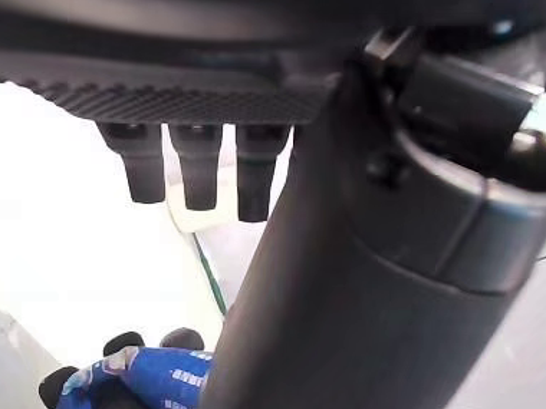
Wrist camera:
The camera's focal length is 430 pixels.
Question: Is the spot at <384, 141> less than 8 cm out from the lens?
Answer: yes

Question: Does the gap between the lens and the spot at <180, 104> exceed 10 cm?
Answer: no

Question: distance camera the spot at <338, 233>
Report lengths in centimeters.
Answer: 5.6 cm

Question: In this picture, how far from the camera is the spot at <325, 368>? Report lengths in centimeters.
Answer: 6.0 cm

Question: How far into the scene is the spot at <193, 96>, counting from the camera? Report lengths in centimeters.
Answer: 6.6 cm

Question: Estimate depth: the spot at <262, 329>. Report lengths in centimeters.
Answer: 6.7 cm

